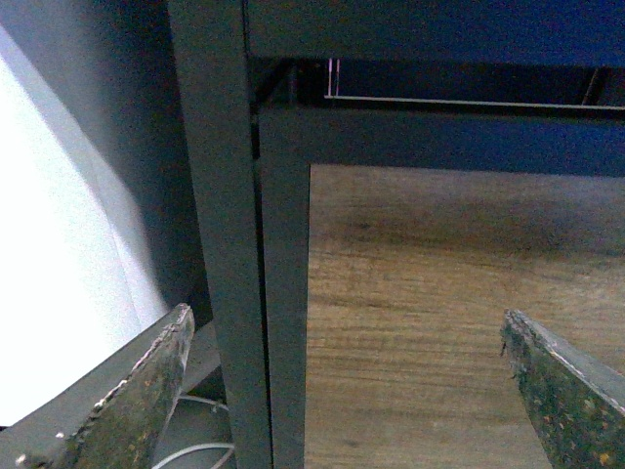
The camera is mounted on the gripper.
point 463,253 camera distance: 22.8 cm
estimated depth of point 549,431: 8.3 cm
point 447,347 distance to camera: 27.5 cm
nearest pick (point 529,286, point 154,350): point 154,350
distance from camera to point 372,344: 27.7 cm
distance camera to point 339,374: 29.5 cm
